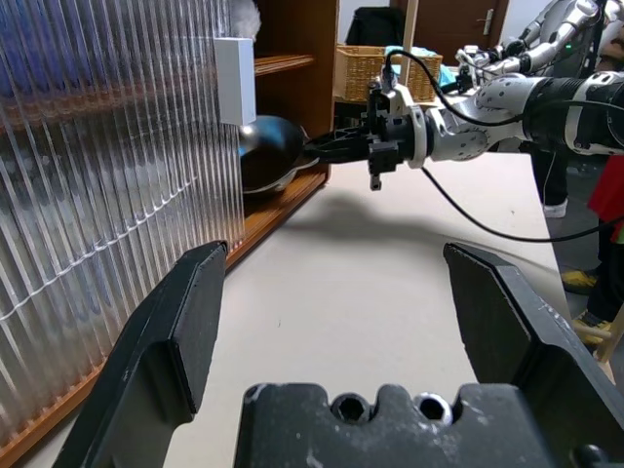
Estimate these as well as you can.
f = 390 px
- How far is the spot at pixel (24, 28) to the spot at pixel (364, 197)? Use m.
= 0.403
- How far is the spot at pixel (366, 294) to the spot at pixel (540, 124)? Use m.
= 0.233
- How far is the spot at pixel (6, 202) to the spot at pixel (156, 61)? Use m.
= 0.118
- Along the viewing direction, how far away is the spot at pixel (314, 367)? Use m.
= 0.252
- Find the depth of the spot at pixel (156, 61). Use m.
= 0.229
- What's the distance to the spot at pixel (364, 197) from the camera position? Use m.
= 0.512
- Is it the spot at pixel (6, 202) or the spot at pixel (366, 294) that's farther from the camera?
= spot at pixel (366, 294)
